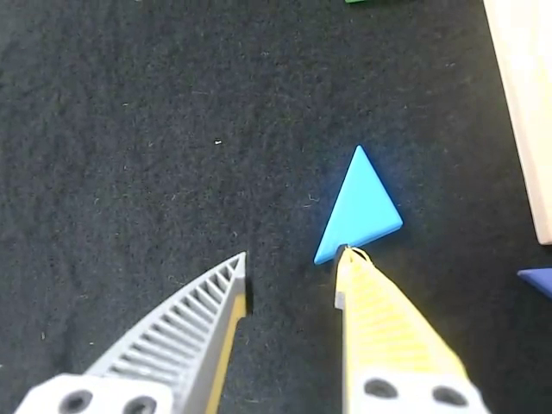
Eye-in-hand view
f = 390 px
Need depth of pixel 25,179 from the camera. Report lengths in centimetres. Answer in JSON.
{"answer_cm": 19.0}

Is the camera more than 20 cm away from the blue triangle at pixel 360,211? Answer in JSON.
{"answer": false}

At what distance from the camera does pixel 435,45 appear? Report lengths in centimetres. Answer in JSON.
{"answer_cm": 15.5}

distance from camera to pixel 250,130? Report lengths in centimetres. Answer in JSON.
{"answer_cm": 16.6}

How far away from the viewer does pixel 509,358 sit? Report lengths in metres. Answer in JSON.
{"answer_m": 0.125}

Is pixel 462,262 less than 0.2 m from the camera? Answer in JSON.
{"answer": true}

